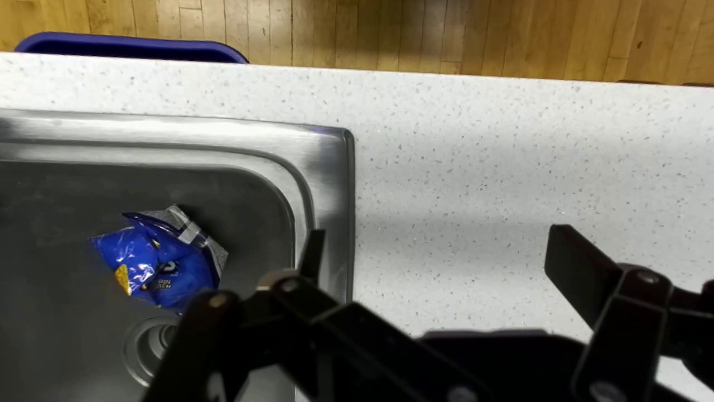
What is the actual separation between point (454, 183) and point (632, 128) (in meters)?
0.144

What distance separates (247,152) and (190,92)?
0.059 m

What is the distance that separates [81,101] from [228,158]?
0.113 m

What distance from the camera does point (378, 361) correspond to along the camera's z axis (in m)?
0.079

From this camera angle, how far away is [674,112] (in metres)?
0.316

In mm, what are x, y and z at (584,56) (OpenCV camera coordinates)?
(647, -403, 1176)

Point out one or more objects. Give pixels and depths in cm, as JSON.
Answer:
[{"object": "packet", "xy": [159, 262], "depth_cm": 41.0}, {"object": "dark basin floor", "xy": [51, 335], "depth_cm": 51.1}]

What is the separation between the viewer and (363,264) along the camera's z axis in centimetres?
34.9

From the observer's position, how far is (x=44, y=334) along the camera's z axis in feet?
1.669

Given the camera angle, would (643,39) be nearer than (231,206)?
No

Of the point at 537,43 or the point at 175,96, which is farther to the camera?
the point at 537,43

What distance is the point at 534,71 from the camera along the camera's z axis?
1181 millimetres

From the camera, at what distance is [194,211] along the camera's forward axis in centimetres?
46.3

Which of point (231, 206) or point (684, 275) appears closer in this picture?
point (684, 275)

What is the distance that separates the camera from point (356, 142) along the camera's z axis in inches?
12.42

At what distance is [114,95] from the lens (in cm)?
30.0

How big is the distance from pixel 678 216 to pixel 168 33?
3.904 feet

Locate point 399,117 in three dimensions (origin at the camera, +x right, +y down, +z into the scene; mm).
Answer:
(30, -60, 310)
